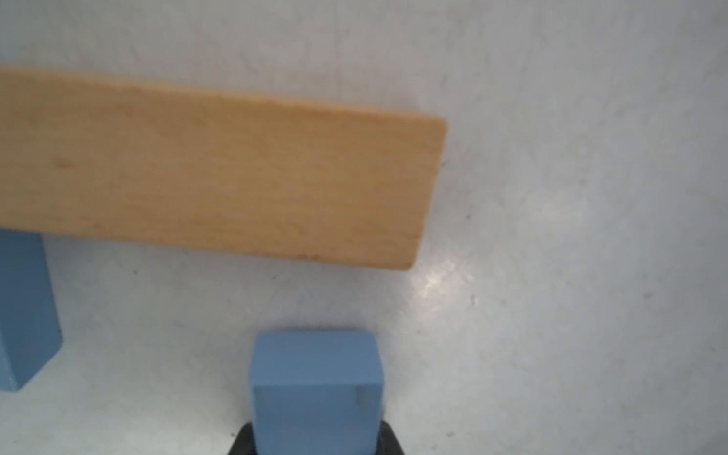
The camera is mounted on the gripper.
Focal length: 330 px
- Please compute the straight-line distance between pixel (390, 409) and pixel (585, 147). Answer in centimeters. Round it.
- approx 8 centimeters
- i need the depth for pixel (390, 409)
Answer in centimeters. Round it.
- I'd estimate 9 centimeters.
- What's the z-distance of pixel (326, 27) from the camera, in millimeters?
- It's roughly 59 millimeters from the lens.
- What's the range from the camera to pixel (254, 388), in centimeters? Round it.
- Depth: 6 centimeters.
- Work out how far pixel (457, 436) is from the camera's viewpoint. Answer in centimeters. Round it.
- Roughly 10 centimeters.
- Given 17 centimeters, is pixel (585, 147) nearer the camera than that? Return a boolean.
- True
